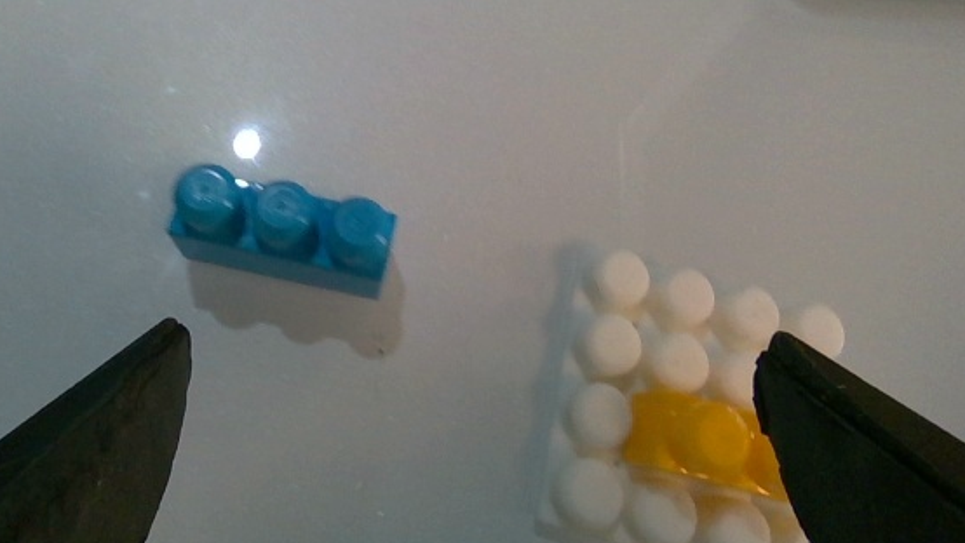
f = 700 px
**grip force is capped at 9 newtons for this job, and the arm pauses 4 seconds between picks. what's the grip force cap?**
9 newtons

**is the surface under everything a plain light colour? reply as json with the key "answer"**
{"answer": "yes"}

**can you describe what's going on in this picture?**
a blue toy brick with three studs sits on a plain pale surface, at the upper left. at the lower right there's a white studded piece with a yellow-orange brick on it. two dark gripper fingers poke in from the bottom corners.

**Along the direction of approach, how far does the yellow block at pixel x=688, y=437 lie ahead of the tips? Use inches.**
4 inches

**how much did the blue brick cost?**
can't tell from the photo

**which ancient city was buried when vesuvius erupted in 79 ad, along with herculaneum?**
pompeii

